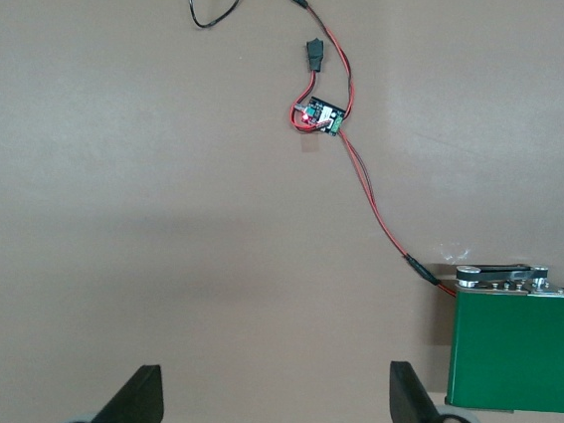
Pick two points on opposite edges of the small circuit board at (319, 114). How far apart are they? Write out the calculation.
Real size ≈ 5.0 cm
Edge pixels: (305, 107), (340, 124)
Size in the image = sqrt((340 - 305)^2 + (124 - 107)^2) = 39 px
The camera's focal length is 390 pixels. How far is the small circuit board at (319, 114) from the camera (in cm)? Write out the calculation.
Distance from the camera = focal length * real size / size in the image = 390 * 5.0 / 39 = 50.0 cm
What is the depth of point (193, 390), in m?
0.571
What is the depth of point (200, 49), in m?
0.501
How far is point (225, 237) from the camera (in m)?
0.537
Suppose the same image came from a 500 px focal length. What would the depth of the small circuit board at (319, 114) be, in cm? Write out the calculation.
Distance from the camera = focal length * real size / size in the image = 500 * 5.0 / 39 = 64.1 cm
